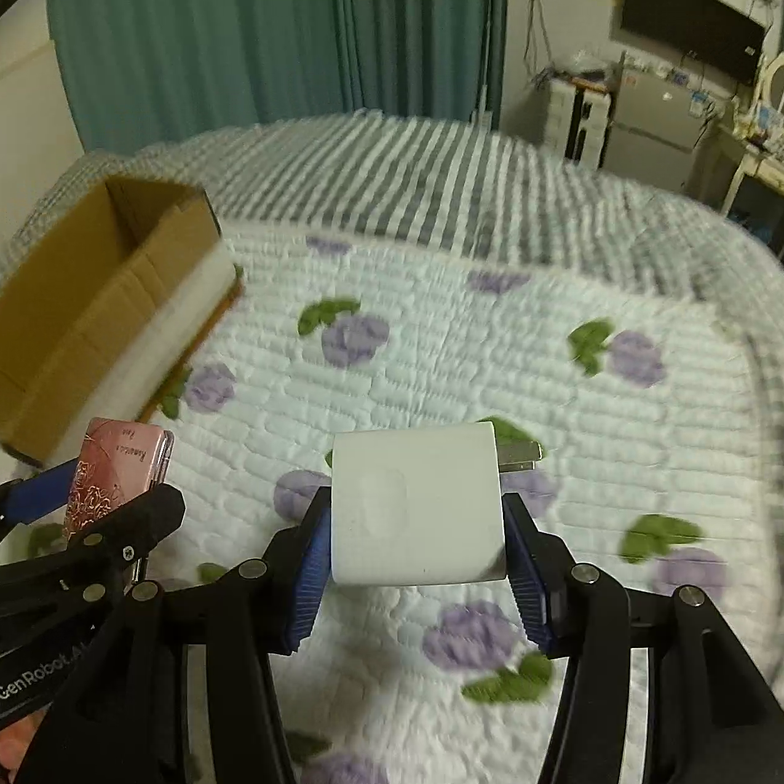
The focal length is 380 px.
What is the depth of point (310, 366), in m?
0.249
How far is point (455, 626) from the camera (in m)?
0.163
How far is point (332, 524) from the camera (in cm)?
9.7
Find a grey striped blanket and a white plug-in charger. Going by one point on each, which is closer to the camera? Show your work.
Grey striped blanket: pixel (420, 171), depth ≈ 32.4 cm
White plug-in charger: pixel (417, 510), depth ≈ 9.9 cm
Compare the depths: 9.9 < 32.4
Answer: white plug-in charger
